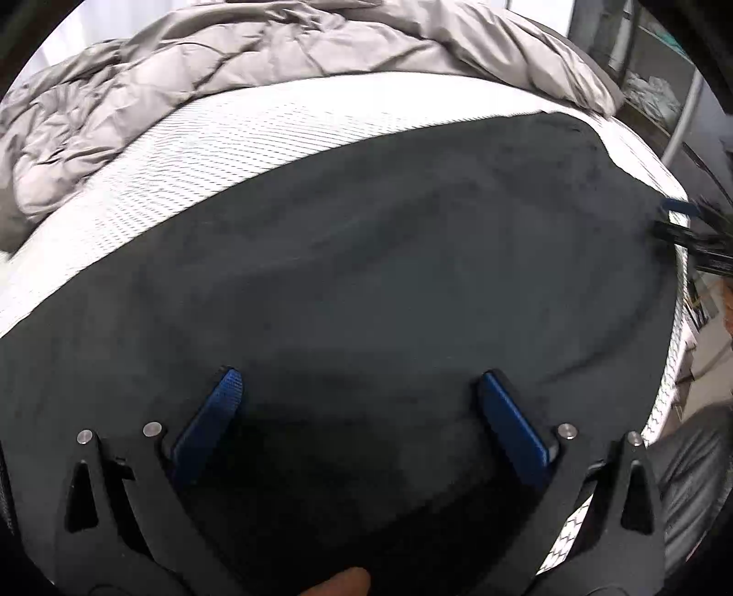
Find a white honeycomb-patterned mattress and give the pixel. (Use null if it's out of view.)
(229, 138)

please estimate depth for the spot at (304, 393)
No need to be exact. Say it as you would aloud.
eleven centimetres

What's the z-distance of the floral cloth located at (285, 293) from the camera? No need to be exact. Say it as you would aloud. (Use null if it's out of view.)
null

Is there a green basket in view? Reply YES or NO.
NO

